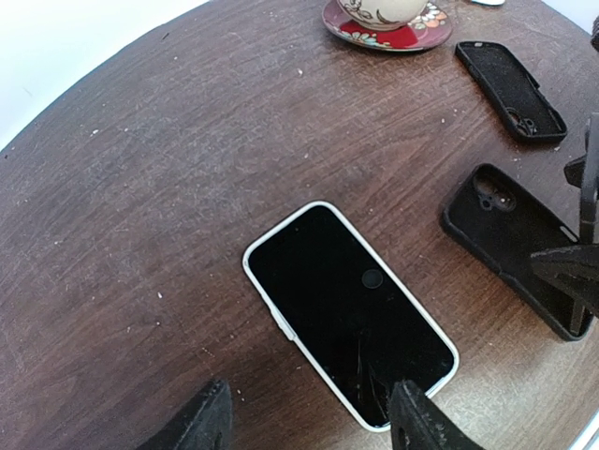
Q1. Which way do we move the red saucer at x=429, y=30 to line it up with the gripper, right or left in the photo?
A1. Left.

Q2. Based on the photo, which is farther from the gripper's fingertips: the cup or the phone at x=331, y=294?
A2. The cup.

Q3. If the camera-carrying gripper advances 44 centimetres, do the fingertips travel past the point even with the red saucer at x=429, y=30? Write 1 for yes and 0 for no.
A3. 1

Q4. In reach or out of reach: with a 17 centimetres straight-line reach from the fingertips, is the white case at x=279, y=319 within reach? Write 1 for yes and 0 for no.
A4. 1

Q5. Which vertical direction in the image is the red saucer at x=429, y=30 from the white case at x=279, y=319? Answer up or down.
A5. Up.

